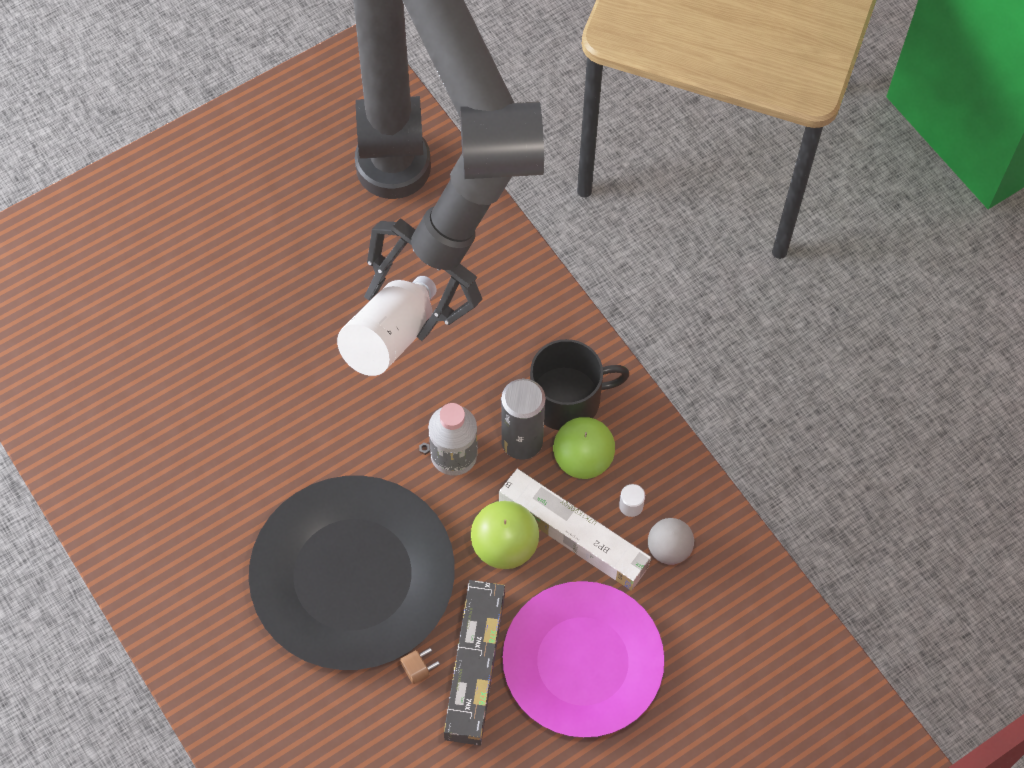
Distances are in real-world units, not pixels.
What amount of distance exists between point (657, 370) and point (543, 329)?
903 millimetres

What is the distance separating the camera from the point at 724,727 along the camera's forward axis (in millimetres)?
2200

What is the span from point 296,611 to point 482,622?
229 millimetres

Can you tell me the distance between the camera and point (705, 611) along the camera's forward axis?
2.26 metres

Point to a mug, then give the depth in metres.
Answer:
[571, 380], 2.392 metres

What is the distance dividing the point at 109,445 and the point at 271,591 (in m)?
0.29

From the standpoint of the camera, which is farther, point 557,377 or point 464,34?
point 557,377

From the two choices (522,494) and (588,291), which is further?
(588,291)

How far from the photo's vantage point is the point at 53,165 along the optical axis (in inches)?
136.99

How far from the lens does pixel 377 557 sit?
228.5 centimetres

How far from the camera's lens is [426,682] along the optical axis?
2221 millimetres

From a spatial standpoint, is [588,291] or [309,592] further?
[588,291]

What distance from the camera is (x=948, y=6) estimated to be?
10.547ft

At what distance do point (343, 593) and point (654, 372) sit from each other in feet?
3.83

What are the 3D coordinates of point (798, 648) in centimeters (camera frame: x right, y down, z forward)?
(34.7, 32.0, 224.3)

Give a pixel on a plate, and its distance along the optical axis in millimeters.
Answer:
[351,572], 2276 millimeters

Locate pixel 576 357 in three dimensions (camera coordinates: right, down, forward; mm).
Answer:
(82, -34, 2368)

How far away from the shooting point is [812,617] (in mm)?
2260

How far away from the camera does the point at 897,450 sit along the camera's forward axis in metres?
3.24
